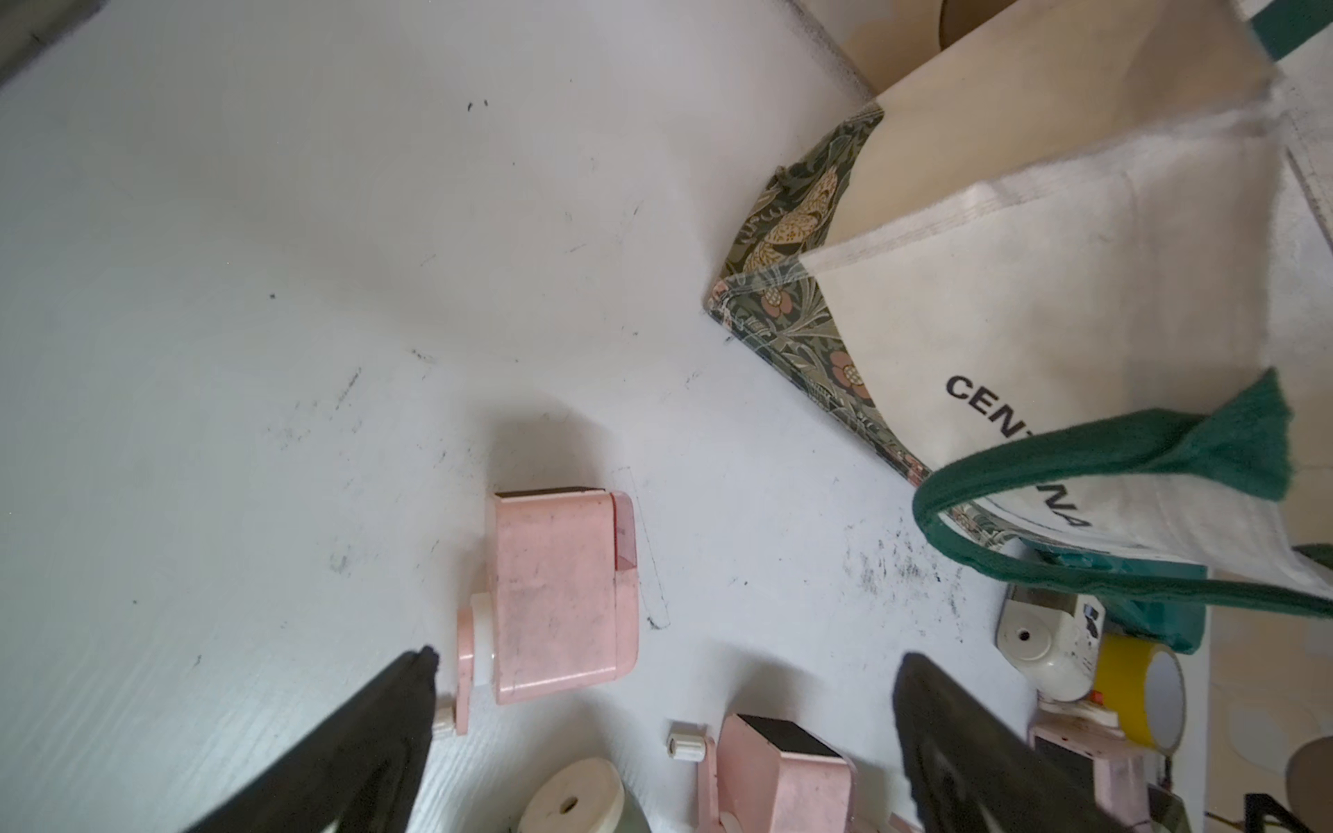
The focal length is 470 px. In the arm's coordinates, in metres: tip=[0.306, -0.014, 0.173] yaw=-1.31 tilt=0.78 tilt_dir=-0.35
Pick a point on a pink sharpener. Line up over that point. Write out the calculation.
Pink sharpener: pixel (563, 598)
Spot straight below the gripper: (533, 584)
Offset right in the image ≈ 0.012 m
Offset up in the image ≈ -0.006 m
Image right, in the arm's axes = (cos(yaw), sin(yaw)) = (cos(-1.31), sin(-1.31)) = (0.258, -0.966)
Image up, in the arm's axes = (-sin(yaw), cos(yaw)) = (0.966, 0.258)
Move = offset right × image right + offset up × image up = 0.012 × (0.258, -0.966) + (-0.006) × (0.966, 0.258) = (-0.003, -0.013) m
Target = tip + move = (0.306, -0.014) + (-0.003, -0.013) = (0.303, -0.027) m
Length of the move = √((-0.003)² + (-0.013)²) = 0.013 m
Lined up before the move (within 0.02 m)? 0.013 < 0.02, so yes
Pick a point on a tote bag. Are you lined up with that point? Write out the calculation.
Tote bag: pixel (1045, 324)
Spot straight below the gripper: (533, 584)
Offset right in the image ≈ 0.150 m
Offset up in the image ≈ 0.090 m
Image right, in the arm's axes = (cos(yaw), sin(yaw)) = (cos(-1.31), sin(-1.31)) = (0.258, -0.966)
Image up, in the arm's axes = (-sin(yaw), cos(yaw)) = (0.966, 0.258)
Move = offset right × image right + offset up × image up = 0.150 × (0.258, -0.966) + 0.090 × (0.966, 0.258) = (0.126, -0.122) m
Target = tip + move = (0.306, -0.014) + (0.126, -0.122) = (0.432, -0.136) m
Length of the move = √(0.126² + (-0.122)²) = 0.175 m
Lined up (within 0.02 m)? 0.175 ≥ 0.02, so no
